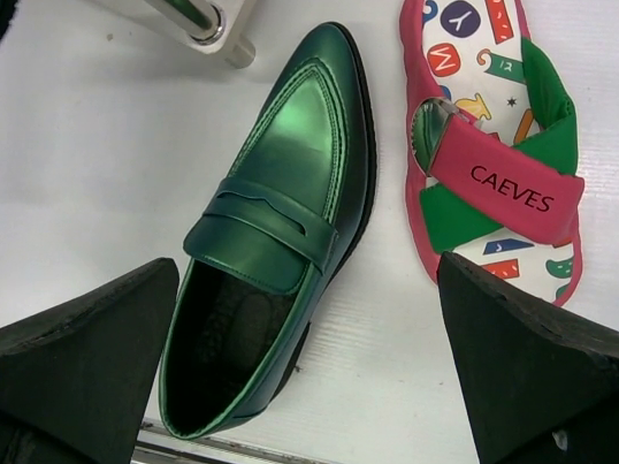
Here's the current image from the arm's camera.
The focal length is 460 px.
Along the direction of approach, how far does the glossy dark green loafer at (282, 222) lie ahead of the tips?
0.100 m.
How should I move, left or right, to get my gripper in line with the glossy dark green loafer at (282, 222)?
Left.
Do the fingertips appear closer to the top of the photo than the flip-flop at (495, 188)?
No.
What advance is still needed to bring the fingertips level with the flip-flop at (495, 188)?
0.092 m.
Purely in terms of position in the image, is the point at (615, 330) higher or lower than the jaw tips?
Lower.
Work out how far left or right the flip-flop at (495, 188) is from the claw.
0.104 m to the right.
